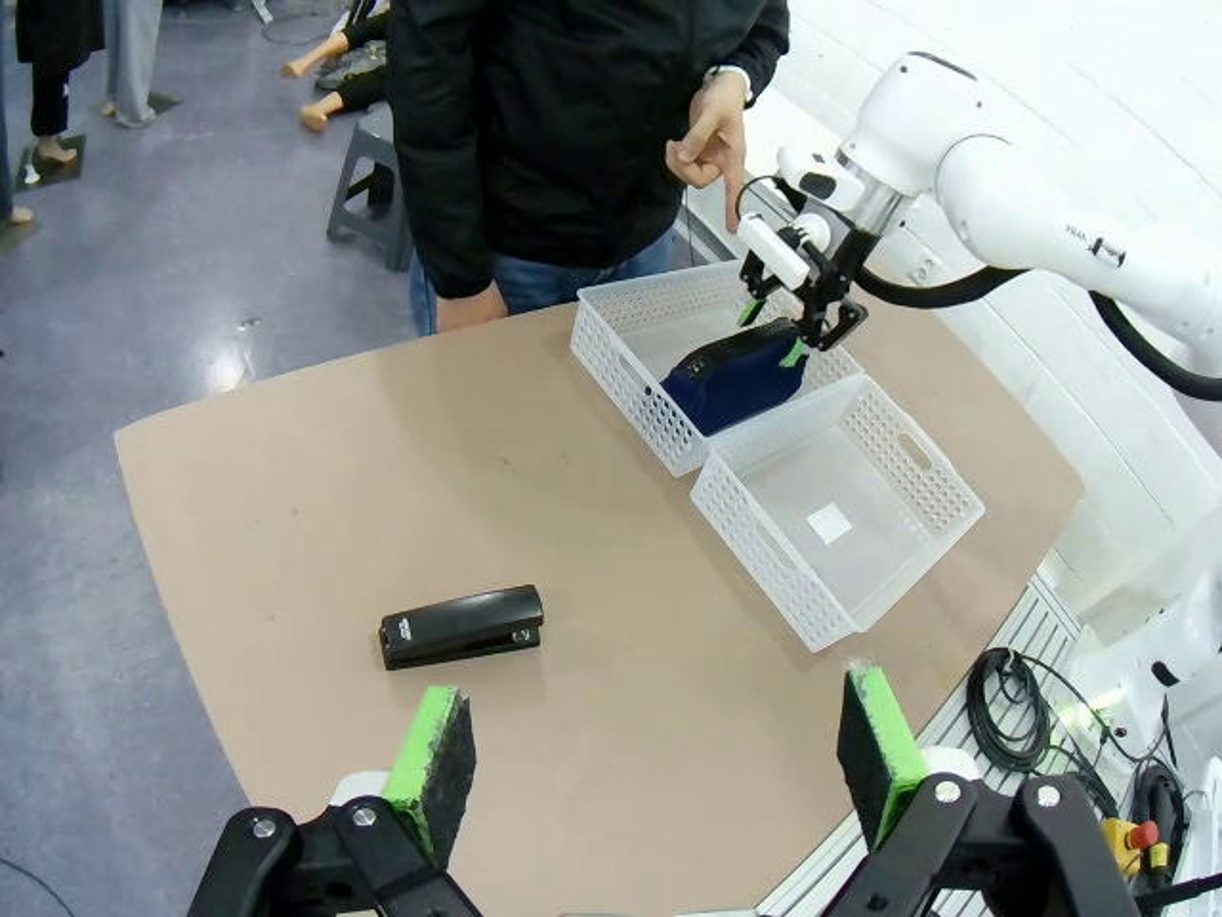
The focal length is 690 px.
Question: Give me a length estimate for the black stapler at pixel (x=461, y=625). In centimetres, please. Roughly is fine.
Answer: 12 centimetres.

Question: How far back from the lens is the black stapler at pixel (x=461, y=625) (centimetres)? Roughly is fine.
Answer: 46 centimetres.

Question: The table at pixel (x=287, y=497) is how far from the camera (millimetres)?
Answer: 512 millimetres.

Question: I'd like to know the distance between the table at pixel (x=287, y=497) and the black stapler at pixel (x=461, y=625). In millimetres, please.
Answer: 188 millimetres.

